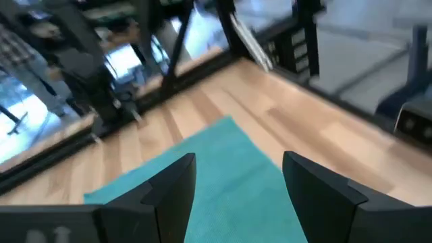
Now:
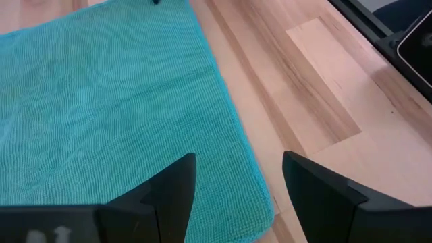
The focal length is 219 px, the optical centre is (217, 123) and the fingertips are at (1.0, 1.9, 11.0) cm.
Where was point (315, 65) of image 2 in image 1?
[346, 150]
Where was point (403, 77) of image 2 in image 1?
[411, 147]
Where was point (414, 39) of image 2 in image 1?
[402, 122]
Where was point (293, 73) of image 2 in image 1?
[333, 156]
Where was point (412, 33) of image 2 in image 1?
[399, 118]
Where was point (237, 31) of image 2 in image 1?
[283, 135]
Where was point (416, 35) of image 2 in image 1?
[402, 120]
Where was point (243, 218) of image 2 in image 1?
out of view
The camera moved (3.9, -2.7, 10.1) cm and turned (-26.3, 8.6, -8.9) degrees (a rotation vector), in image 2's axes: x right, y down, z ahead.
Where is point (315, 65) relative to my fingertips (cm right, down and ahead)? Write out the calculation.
Same point in image 1: (346, 150)
Lens distortion: small
Without the rotation = (346, 150) rotated by (26.3, -8.6, 8.9) degrees = (310, 65)
Shift in x = 310 − 315 = -5 px, too small to triangulate
Depth by eye ≈ 18.9 cm
Right of the camera = (x − centre x) × depth / focal length = (315 − 217) × 18.9 / 219 = 8.5 cm
Down from the camera = (y − centre y) × depth / focal length = (65 − 123) × 18.9 / 219 = -5.0 cm
Offset = (right, down, depth) − fingertips = (8.5, -5.0, 18.9) − (1.0, 1.9, 11.0) = (7.5, -6.9, 7.9) cm
Would the fingertips close on that exact spot? no
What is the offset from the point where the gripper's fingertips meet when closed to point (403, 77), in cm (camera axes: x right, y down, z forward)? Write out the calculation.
Same point in image 1: (411, 147)
Lens distortion: small
Without the rotation = (411, 147) rotated by (26.3, -8.6, 8.9) degrees = (365, 72)
Shift in x = 365 − 403 = -38 px
Pixels from centre = 365 − 217 = 148 px
Depth = (focal length × move right − pixels from centre × move ahead) / shift = (219 × 3.9 − 148 × 10.1) / (-38) = (854.1 − 1494.8) / (-38) = -640.7 / (-38) = 16.9 cm
Right of the camera ≈ 14.6 cm
Down from the camera ≈ -3.5 cm
Offset = (right, down, depth) − fingertips = (14.6, -3.5, 16.9) − (1.0, 1.9, 11.0) = (13.6, -5.4, 5.9) cm
Would the fingertips close on that exact spot? no
